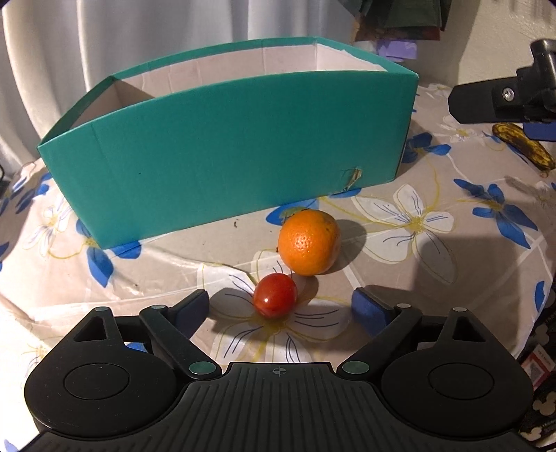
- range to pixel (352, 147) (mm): 190
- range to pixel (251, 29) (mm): 432
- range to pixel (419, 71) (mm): 522
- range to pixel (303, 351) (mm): 138
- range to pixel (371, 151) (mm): 198
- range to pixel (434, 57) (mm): 458
